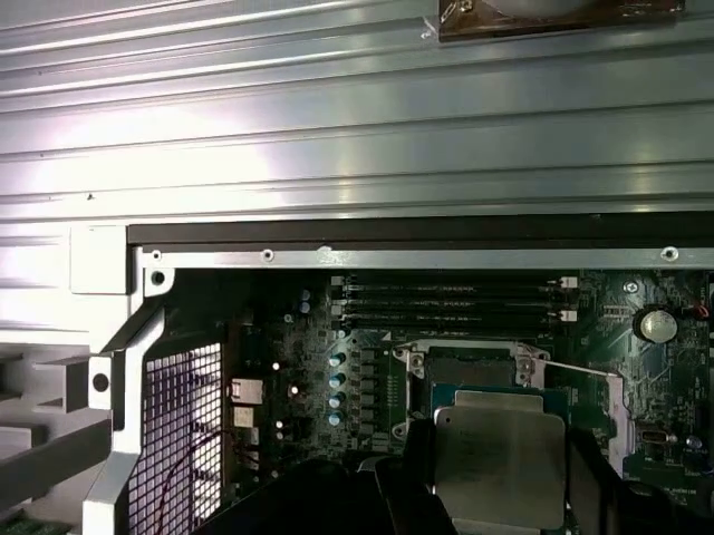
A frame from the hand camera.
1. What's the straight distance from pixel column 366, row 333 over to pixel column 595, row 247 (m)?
0.182 m
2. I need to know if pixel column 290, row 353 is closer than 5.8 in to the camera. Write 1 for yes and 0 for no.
0
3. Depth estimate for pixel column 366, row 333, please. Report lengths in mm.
301 mm
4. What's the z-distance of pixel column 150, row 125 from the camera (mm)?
366 mm
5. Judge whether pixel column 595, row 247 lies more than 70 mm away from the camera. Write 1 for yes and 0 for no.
1
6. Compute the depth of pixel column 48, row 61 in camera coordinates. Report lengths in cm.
39.4 cm
